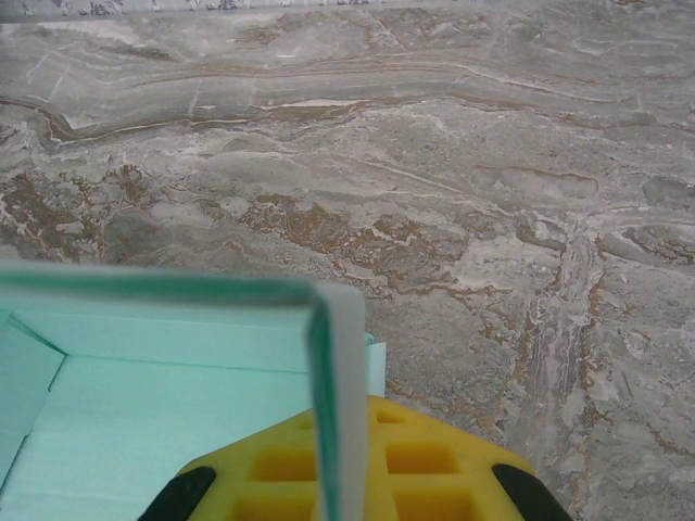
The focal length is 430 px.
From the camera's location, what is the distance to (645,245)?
0.216 metres

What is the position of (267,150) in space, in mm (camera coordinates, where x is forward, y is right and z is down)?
(261, -50, -68)

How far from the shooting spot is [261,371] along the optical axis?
7.46 inches

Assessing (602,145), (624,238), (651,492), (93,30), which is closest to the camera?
(651,492)

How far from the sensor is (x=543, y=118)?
0.264 metres

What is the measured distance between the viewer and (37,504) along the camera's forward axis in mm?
167

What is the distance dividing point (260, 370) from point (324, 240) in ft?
0.247

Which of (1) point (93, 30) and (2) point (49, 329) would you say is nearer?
(2) point (49, 329)

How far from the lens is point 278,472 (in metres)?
0.073

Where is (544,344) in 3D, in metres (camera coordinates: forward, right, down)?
(0.193, 0.089, 0.038)

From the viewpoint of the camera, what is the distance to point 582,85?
278 millimetres

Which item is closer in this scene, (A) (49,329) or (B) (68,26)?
(A) (49,329)

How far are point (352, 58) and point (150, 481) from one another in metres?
0.282

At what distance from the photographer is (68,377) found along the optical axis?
0.618 feet

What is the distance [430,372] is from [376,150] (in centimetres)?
13.7

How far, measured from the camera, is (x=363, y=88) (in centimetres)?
28.5

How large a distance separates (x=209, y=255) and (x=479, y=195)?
0.151 metres

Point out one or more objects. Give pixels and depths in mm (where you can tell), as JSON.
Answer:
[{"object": "upright box wall", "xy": [337, 370]}, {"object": "box floor", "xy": [152, 413], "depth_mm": 181}]
